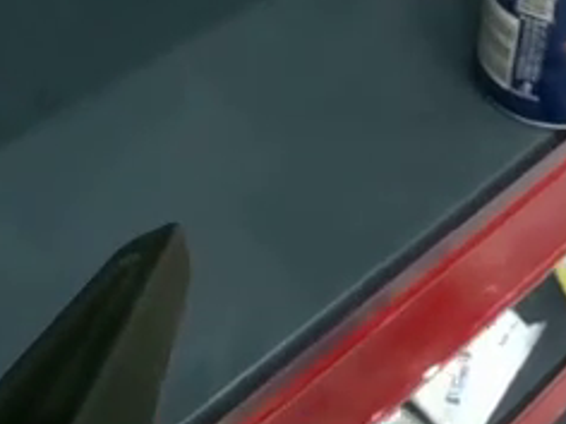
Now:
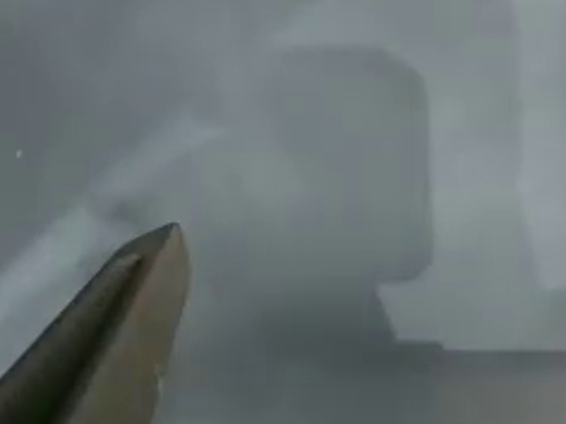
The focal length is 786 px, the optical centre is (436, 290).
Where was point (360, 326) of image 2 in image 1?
[327, 84]
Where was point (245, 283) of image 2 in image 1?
[273, 66]
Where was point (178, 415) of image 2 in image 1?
[234, 113]
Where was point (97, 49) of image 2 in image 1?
out of view
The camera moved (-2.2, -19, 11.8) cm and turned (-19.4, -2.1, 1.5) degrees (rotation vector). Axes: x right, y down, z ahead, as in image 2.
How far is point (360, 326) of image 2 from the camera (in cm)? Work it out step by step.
Same point in image 1: (327, 84)
Lens distortion: small
Corrected for the turn = (327, 84) rotated by (19.4, 2.1, -1.5) degrees = (331, -237)
Parallax in y = -237 - 326 = -563 px
Pixels from centre = -237 - 290 = -527 px
Depth = (focal length * move down - pixels from centre * move ahead) / parallax = (786 * (-19) - (-527) * 11.8) / (-563) = (-14934 - (-6218.6)) / (-563) = -8715.4 / (-563) = 15.5 cm
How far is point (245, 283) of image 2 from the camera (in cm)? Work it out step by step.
Same point in image 1: (273, 66)
Lens distortion: small
Corrected for the turn = (273, 66) rotated by (19.4, 2.1, -1.5) degrees = (267, -258)
Parallax in y = -258 - 283 = -541 px
Pixels from centre = -258 - 290 = -548 px
Depth = (focal length * move down - pixels from centre * move ahead) / parallax = (786 * (-19) - (-548) * 11.8) / (-541) = (-14934 - (-6466.4)) / (-541) = -8467.6 / (-541) = 15.7 cm
